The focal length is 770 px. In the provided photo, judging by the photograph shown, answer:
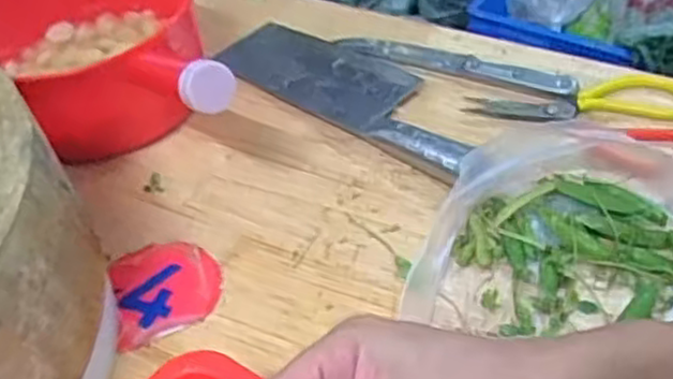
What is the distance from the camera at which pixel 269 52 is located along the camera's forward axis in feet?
2.51

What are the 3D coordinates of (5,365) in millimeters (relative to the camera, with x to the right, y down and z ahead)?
(-164, 88, 421)

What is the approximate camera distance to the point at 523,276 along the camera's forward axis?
525 mm

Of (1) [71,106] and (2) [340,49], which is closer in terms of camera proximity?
(1) [71,106]

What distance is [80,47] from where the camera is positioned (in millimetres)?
750

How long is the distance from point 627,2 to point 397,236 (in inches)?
46.42

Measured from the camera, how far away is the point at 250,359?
52.1 cm

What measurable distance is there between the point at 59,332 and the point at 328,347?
200 mm

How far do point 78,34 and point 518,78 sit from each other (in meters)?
0.41

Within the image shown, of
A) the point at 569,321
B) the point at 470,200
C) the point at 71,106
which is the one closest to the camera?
the point at 569,321

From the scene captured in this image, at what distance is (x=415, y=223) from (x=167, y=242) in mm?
189

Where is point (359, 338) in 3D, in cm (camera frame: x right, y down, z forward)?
(1.1, 6.3, 32.8)

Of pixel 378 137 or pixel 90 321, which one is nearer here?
pixel 90 321

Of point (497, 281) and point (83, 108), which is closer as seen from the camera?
point (497, 281)

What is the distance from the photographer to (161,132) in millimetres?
682

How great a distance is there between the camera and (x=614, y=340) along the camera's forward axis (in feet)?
1.08

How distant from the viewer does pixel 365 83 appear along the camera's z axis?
2.288 ft

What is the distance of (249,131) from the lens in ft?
2.26

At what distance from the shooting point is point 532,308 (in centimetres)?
50.4

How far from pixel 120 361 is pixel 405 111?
30.0 cm

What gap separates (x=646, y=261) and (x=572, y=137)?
10.4 cm

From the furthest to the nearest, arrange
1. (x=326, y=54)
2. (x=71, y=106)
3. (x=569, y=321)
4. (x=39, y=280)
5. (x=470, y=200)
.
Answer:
(x=326, y=54) → (x=71, y=106) → (x=470, y=200) → (x=569, y=321) → (x=39, y=280)

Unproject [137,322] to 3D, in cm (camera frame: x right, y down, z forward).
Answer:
(-13.2, 9.0, 55.5)
